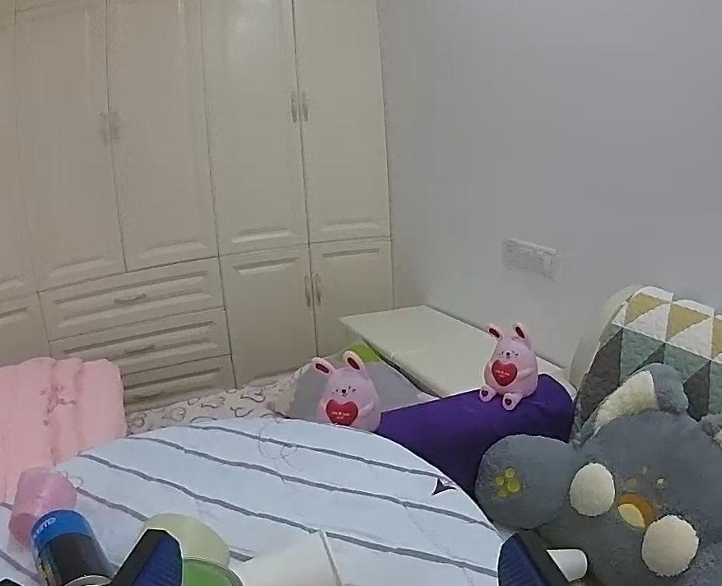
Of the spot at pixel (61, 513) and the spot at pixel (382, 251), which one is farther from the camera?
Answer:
The more distant is the spot at pixel (382, 251).
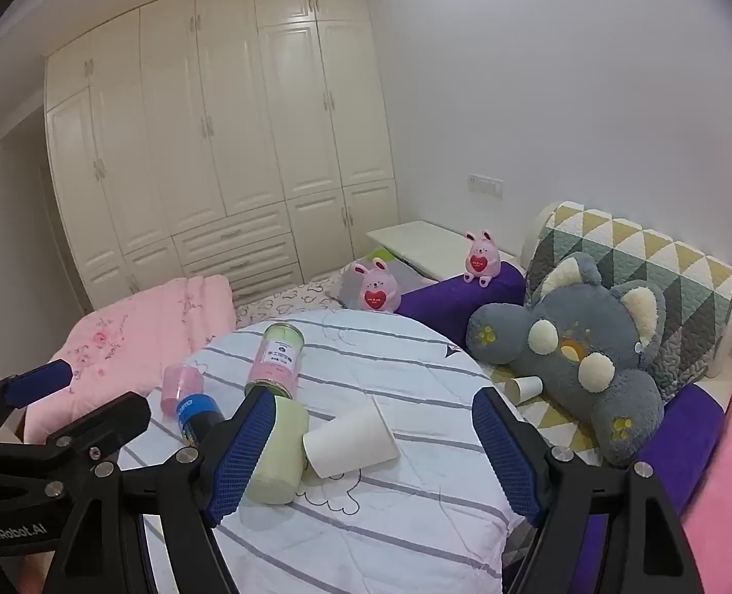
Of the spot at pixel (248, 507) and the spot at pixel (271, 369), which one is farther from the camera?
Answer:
The more distant is the spot at pixel (271, 369).
